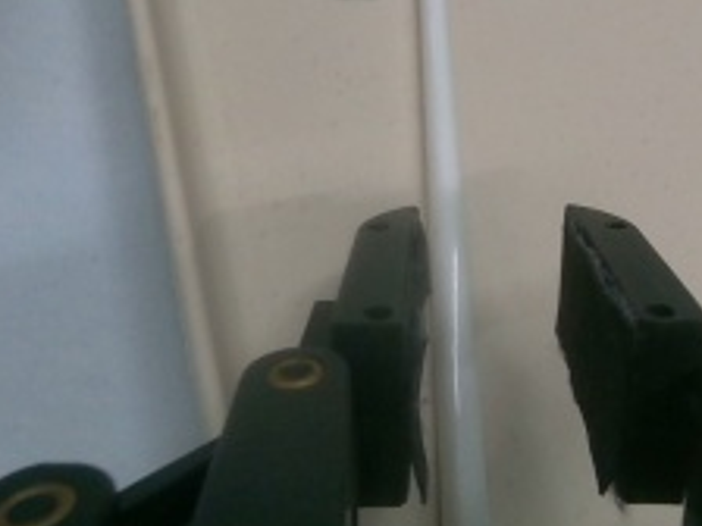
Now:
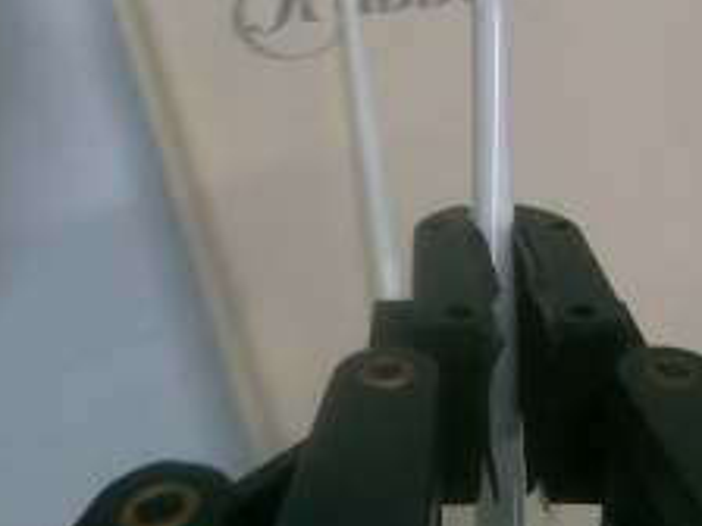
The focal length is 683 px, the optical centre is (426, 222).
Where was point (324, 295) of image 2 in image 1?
hidden
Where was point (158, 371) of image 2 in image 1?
[107, 432]
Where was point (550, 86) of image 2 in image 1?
[672, 80]
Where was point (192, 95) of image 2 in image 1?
[205, 28]
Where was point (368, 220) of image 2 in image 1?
[433, 233]
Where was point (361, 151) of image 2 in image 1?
[432, 136]
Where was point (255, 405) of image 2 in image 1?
hidden
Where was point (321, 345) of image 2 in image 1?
hidden
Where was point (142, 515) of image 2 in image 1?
on the gripper
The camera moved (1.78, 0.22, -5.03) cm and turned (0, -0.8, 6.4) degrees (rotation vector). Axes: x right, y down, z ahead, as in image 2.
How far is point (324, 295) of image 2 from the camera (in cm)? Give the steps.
Same point in image 1: hidden, so can't triangulate
Estimated depth ≈ 16.1 cm
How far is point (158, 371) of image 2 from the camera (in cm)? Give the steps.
Same point in image 1: (107, 432)
Lens distortion: small
Corrected for the turn = (107, 432) rotated by (0, 0.8, -6.4) degrees = (144, 464)
Parallax in y = 464 - 371 = 93 px
Pixels from centre = 464 - 222 = 242 px
Depth = (focal length · move down - pixels from centre · move ahead) / parallax = (683 · 0.22 - 242 · (-5.03)) / 93 = (150.26 - (-1217.26)) / 93 = 1367.52 / 93 = 14.7 cm
